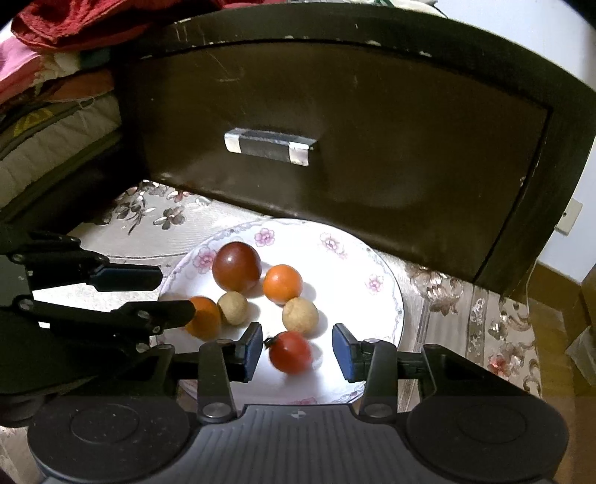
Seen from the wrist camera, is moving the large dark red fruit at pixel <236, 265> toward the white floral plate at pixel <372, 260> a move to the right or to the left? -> right
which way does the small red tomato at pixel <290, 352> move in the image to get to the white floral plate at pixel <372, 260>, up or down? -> up
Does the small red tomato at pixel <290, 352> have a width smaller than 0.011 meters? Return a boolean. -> false
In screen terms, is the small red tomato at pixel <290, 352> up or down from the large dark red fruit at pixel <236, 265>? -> down
